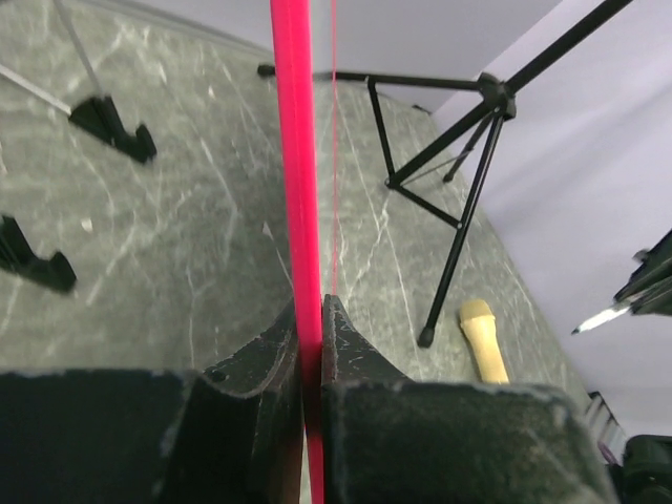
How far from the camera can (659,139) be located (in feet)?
2.345

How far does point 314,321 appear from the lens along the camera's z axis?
0.101m

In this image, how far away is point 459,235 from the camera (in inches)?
20.13

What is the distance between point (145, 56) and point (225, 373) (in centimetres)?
49.7

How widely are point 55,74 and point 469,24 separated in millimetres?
700

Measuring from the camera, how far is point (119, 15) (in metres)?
0.467

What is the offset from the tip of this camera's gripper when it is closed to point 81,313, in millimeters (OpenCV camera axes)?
(-178, 25, 147)

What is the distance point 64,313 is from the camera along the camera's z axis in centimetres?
29.0

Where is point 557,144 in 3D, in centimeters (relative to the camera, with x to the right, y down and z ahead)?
(44.9, -22.2, 82.2)

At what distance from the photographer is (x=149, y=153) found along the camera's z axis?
38.5 centimetres

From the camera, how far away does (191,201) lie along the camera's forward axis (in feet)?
1.339

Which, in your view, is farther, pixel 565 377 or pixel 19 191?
pixel 565 377

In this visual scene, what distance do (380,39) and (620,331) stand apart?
71.0 centimetres

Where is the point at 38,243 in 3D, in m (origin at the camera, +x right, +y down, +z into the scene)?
(-0.219, -0.008, 0.300)

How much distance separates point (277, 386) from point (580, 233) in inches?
35.17

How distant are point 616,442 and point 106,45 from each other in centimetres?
102.1

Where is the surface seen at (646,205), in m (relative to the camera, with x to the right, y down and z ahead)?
(0.565, -0.089, 0.736)

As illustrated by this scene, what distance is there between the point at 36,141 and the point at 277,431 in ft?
1.276

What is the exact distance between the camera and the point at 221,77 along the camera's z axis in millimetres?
532

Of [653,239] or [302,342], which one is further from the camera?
[653,239]

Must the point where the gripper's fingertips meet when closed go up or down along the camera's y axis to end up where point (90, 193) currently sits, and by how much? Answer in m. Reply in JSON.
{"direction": "up", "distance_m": 0.069}

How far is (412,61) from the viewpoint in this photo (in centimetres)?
81.0

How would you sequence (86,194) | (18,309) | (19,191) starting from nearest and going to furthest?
(18,309) → (19,191) → (86,194)

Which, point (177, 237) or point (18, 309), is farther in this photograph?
point (177, 237)

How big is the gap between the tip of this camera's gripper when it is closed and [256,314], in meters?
0.256

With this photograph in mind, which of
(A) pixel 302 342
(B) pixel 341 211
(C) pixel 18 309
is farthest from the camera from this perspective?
(B) pixel 341 211

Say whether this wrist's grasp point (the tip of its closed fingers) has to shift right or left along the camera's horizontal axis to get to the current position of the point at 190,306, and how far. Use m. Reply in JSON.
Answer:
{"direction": "left", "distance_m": 0.118}
